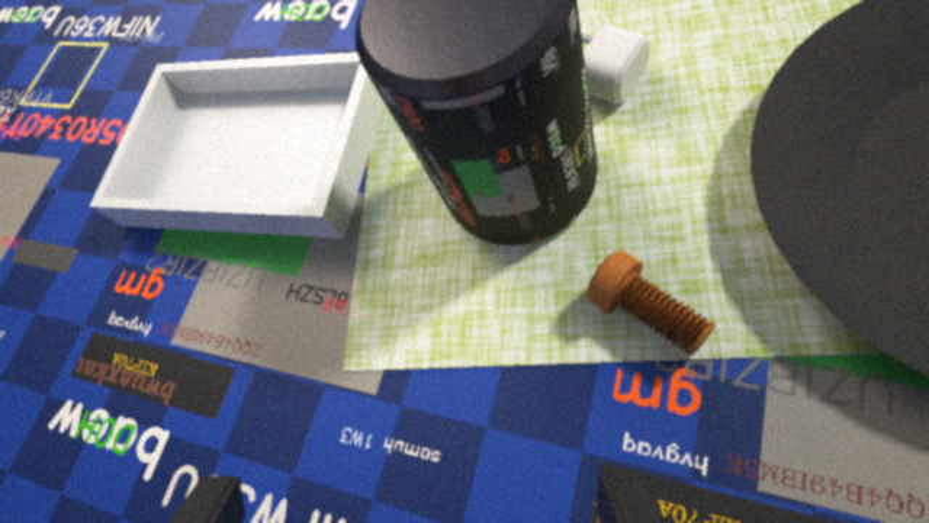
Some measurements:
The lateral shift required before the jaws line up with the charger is 8.0 cm right.
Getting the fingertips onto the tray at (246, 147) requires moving 11.4 cm left, 5.2 cm up and 23.1 cm forward.
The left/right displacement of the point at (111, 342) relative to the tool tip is 17.6 cm left.
